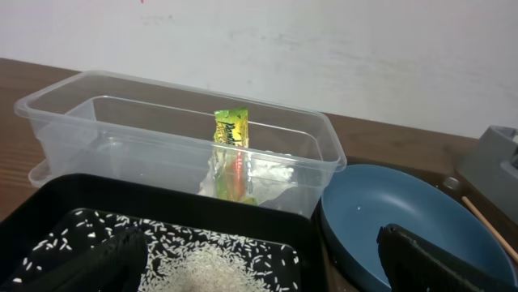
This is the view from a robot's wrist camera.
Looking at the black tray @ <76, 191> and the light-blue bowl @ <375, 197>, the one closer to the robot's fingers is the black tray.
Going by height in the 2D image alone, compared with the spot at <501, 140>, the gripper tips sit lower.
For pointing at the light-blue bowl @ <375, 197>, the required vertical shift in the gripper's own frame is down.
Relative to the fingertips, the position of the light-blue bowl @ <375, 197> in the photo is higher.
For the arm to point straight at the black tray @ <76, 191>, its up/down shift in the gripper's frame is 85 mm down.
